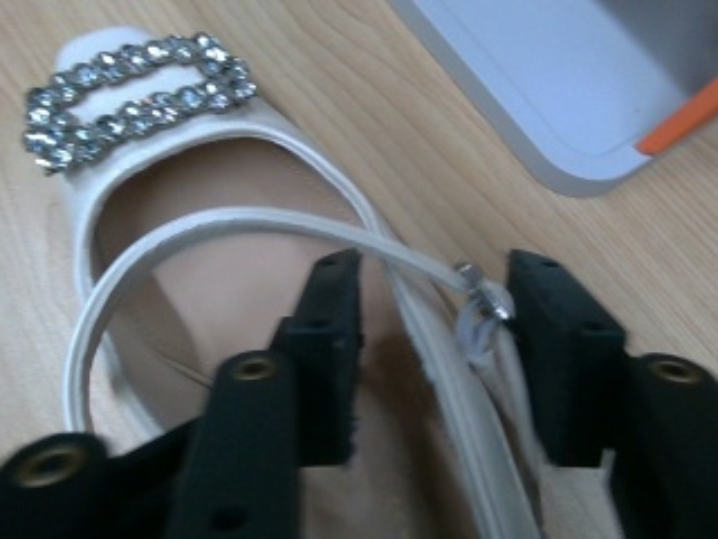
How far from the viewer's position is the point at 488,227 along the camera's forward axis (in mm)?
163

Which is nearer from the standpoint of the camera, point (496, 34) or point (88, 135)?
point (88, 135)

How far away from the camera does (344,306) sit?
8.1 cm

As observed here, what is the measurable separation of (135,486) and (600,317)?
2.77 inches

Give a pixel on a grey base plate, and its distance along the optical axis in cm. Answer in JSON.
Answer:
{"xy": [571, 77], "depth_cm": 17.3}

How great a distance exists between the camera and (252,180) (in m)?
0.16

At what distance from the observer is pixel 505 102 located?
6.55 inches

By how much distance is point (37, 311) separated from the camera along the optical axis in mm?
152

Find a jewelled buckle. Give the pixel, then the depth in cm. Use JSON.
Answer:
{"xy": [135, 95], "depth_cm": 13.1}

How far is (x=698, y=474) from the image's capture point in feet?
0.16

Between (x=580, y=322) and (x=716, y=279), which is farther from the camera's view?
(x=716, y=279)

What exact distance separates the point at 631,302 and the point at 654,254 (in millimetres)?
20

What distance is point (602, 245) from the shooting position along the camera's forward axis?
0.16m

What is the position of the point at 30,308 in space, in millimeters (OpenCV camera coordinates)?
(-99, 12, 152)

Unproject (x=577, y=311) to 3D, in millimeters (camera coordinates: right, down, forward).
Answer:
(35, 7, 76)

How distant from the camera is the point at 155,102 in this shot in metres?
0.13

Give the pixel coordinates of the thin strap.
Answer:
(247, 225)

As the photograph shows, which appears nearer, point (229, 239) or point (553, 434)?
point (553, 434)

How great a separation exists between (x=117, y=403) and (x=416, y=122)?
0.13 meters

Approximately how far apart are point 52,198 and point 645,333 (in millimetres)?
198
